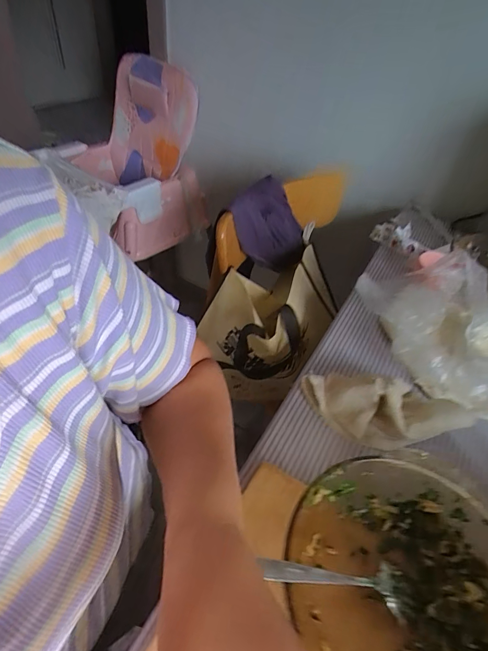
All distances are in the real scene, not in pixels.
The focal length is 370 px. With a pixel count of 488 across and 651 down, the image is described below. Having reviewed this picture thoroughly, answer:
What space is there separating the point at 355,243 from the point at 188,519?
1.128 metres

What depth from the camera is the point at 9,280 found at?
16.9 centimetres

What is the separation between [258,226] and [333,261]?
61.7 centimetres

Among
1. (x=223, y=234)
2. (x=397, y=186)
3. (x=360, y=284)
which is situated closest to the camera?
(x=360, y=284)

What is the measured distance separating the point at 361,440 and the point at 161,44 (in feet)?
4.165

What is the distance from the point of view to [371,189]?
899 millimetres

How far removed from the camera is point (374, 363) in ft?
1.940

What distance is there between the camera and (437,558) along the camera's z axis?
0.329m

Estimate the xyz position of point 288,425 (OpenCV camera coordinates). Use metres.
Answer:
(0.060, 0.135, 0.498)

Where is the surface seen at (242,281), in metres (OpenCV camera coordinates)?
(-0.003, -0.086, 0.720)

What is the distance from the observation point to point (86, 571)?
22.5 cm

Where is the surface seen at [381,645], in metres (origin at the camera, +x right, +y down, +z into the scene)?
(0.113, 0.264, 0.303)

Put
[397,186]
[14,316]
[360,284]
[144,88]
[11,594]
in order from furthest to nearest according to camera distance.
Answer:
[144,88] → [397,186] → [360,284] → [11,594] → [14,316]

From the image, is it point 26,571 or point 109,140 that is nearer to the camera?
point 26,571

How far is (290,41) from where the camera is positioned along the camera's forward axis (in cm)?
43.8

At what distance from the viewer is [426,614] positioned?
1.007 ft

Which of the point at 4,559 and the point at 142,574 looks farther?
the point at 142,574

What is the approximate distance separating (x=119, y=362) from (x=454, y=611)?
0.331m

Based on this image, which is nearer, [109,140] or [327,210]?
[327,210]

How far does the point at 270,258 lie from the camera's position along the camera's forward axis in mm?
814

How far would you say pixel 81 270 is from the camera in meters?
0.201

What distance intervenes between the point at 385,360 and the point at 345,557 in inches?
12.42

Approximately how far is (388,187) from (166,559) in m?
0.902
